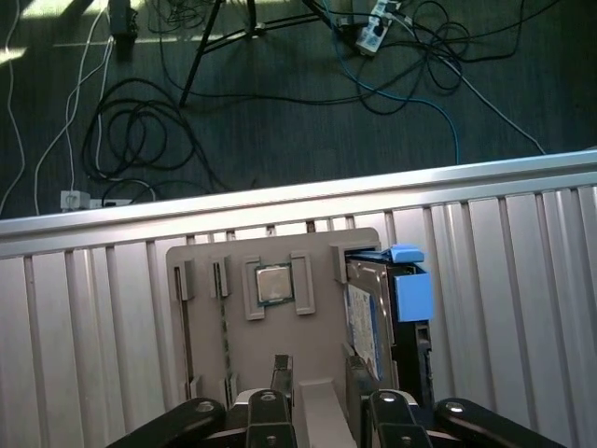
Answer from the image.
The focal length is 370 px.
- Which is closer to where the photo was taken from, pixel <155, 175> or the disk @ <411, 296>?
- the disk @ <411, 296>
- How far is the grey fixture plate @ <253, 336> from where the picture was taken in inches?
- 13.9 inches.
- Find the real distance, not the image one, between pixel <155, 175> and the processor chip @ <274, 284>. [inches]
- They're about 38.9 inches apart.
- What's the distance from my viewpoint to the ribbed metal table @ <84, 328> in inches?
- 14.0 inches or so.
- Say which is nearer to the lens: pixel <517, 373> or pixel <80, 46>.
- The closer one is pixel <517, 373>.
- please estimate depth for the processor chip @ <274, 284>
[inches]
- Looks like 13.7 inches.
